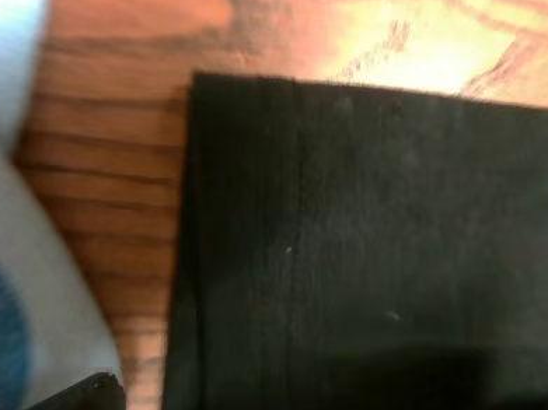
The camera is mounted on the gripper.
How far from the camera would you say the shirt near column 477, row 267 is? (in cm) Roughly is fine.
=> 12
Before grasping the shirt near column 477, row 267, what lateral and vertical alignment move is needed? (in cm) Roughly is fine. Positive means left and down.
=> (-4, -1)
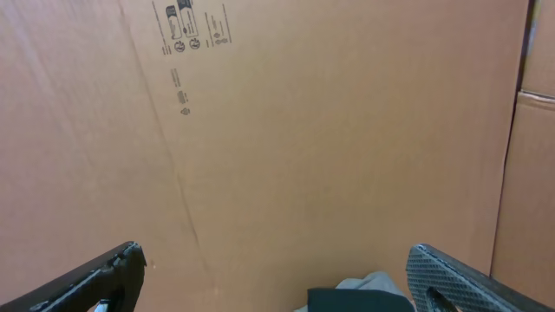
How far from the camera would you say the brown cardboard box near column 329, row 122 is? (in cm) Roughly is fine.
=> 51
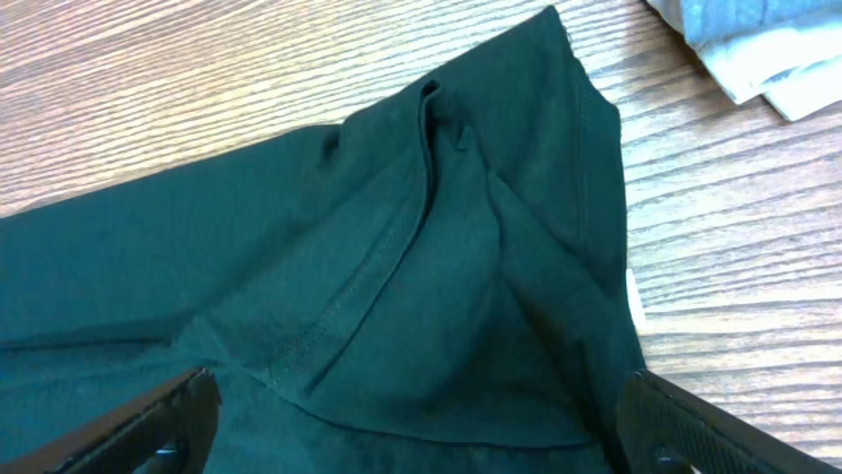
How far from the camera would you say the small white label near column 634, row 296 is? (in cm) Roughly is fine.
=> 20
